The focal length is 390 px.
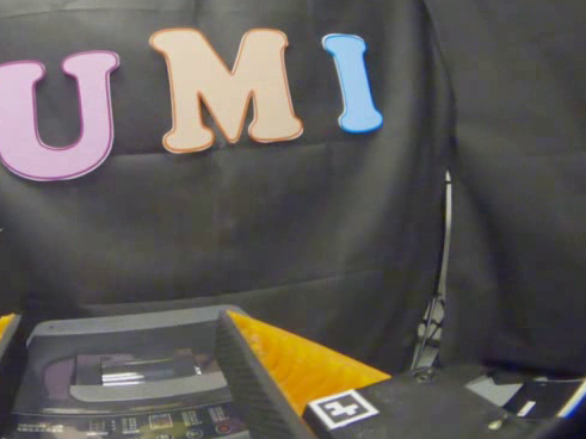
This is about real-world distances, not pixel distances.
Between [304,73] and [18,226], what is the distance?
74.9 centimetres

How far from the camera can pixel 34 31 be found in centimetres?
60.1

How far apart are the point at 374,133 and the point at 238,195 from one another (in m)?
0.410

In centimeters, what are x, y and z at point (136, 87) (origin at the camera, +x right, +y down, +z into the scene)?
(-30.5, -30.8, 70.2)

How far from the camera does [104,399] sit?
417 millimetres

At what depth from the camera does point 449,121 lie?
1081 millimetres

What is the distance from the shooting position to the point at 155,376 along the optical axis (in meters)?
0.514

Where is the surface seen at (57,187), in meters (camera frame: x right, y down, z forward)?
(-0.455, -0.064, 0.661)

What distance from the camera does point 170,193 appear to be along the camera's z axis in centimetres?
75.4

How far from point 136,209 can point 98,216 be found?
0.080 metres

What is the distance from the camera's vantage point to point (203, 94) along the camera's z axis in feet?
2.473

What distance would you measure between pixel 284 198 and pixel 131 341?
18.38 inches

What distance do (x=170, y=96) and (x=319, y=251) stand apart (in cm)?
51.9

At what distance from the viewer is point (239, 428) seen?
391 mm

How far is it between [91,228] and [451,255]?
100.1 cm

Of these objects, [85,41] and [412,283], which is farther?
[412,283]

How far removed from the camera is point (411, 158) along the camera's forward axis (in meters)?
1.004

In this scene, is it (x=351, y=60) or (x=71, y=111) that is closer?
(x=71, y=111)

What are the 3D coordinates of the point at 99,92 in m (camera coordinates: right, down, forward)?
(-0.374, -0.293, 0.669)

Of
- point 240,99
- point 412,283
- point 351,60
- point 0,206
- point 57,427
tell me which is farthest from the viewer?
point 412,283

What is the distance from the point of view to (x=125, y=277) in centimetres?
74.2

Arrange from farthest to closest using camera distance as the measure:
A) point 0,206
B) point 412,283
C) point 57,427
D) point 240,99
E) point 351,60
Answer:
point 412,283 → point 351,60 → point 240,99 → point 0,206 → point 57,427
